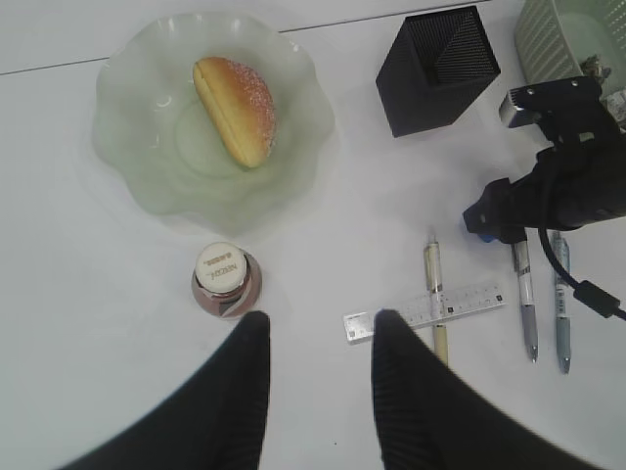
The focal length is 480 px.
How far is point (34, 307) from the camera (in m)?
0.441
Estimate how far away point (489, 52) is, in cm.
43.8
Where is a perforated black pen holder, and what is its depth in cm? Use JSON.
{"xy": [440, 64], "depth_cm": 52.9}
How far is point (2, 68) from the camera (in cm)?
49.0
